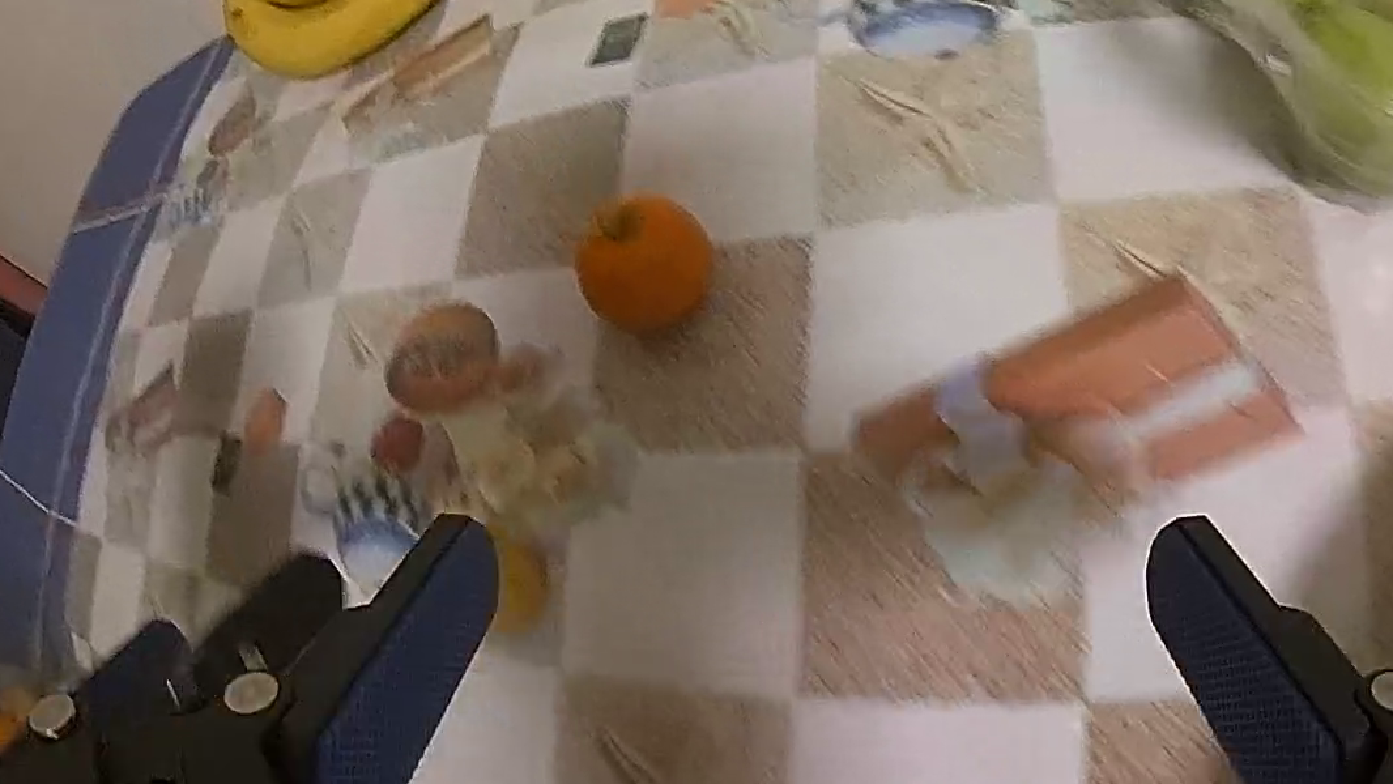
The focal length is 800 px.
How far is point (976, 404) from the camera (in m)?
0.185
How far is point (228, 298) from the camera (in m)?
0.310
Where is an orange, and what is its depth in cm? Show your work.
Location: (642, 263)
Opposite edges: (582, 293), (705, 232)
Apparent size = sqrt((705 - 582)**2 + (293 - 232)**2) = 137 px
Physical size ~ 3.6 cm
Depth = focal length * physical size / apparent size = 800 * 3.6 / 137 = 21.0 cm
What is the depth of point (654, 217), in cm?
20.3
